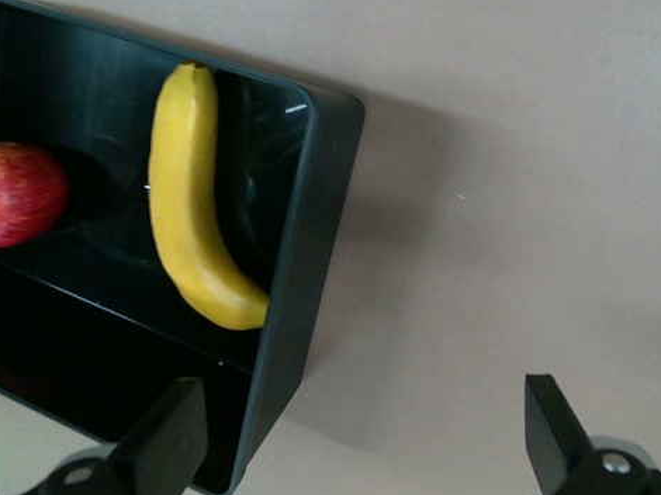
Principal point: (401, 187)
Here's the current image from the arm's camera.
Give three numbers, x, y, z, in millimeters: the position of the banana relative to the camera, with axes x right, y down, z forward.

[-135, 47, 358]

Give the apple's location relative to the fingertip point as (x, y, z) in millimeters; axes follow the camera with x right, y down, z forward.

[-261, -61, 209]

